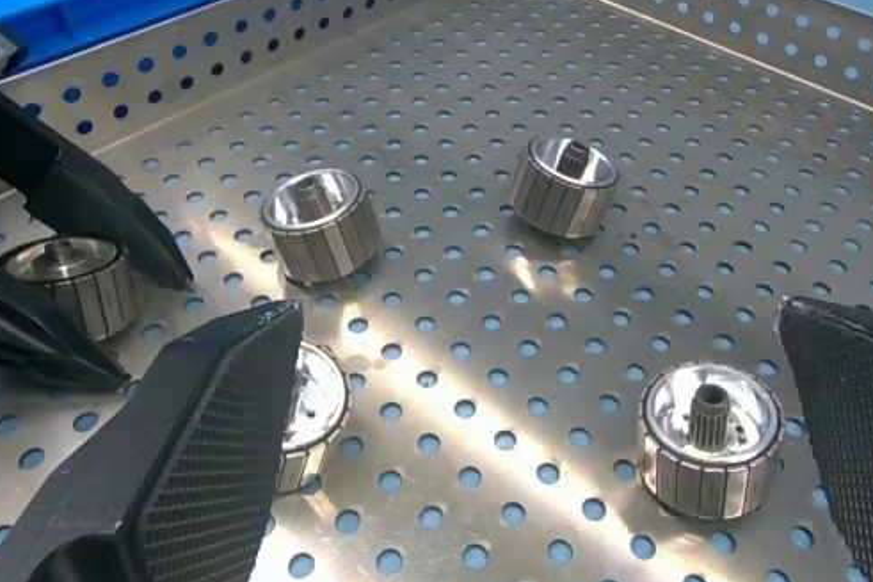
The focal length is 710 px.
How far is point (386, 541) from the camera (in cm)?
19.3
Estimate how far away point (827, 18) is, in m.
0.357
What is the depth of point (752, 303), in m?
0.266
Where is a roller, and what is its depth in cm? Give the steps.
Location: (712, 436)
Endpoints: (711, 365), (711, 518)
Span in the image = 518 − 365 = 153 px
Physical span ≈ 4.2 cm
Distance from the camera = focal length × physical span / span in the image = 710 × 4.2 / 153 = 19.5 cm
